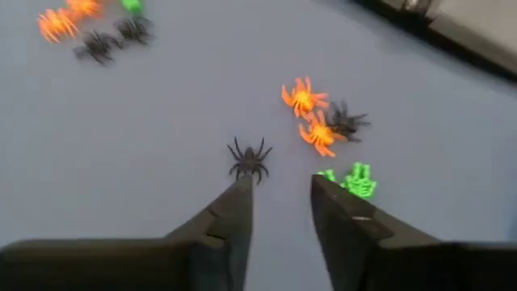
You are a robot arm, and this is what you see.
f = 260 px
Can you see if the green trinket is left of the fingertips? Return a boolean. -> false
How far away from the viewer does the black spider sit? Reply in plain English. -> The depth is 18.1 centimeters.
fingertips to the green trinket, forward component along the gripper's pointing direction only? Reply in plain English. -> Still 5.5 centimeters.
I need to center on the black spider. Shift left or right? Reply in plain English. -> Looks like left.
